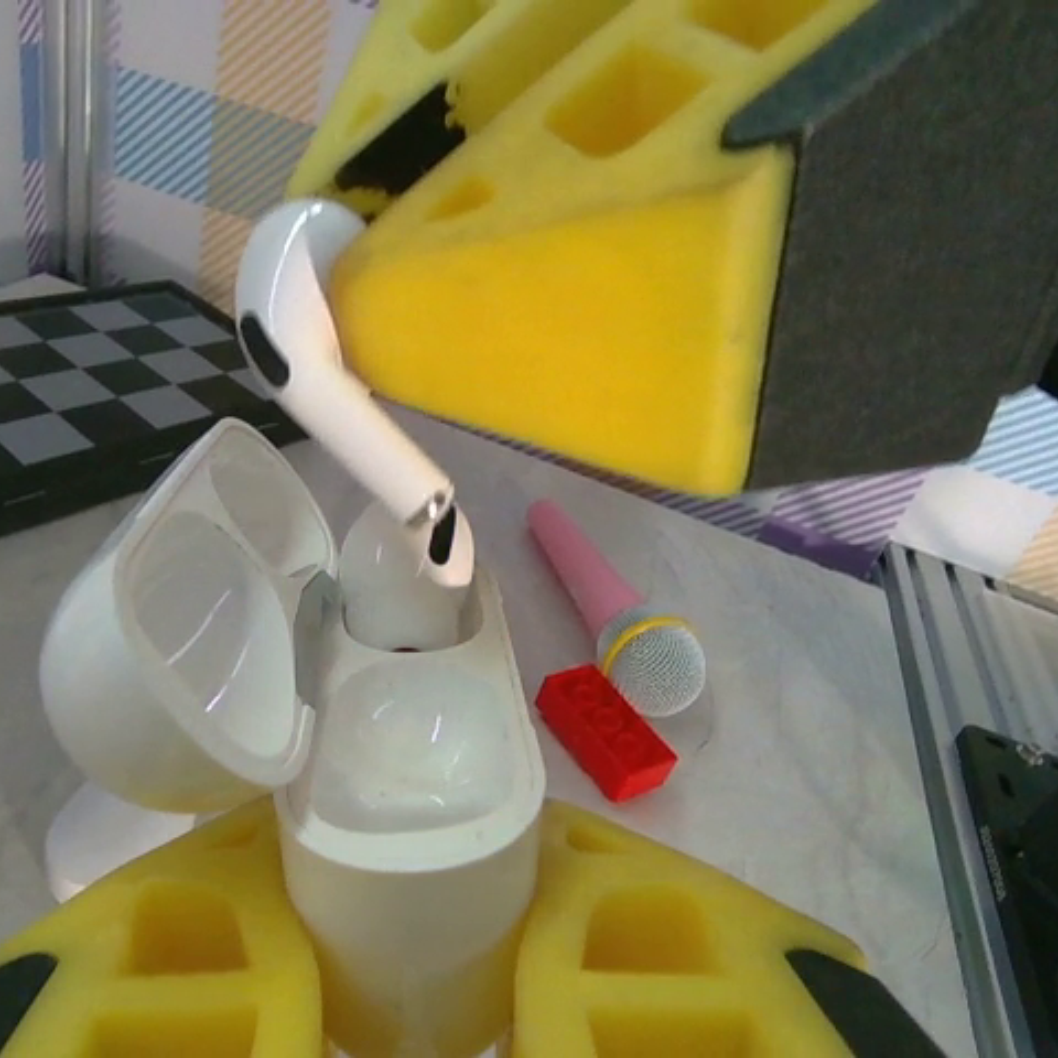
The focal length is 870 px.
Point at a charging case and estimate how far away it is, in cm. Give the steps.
Location: (210, 684)
Edge pixels: (134, 510), (519, 922)
Apparent span = √((519 - 134)² + (922 - 510)²) = 564 px
Actual span ≈ 4.3 cm
Depth = focal length · actual span / apparent span = 870 · 4.3 / 564 = 6.6 cm
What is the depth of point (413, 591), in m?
0.09
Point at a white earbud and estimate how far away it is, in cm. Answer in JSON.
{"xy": [287, 336], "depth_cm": 7.5}
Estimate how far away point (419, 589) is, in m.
0.09
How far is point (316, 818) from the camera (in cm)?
6.1
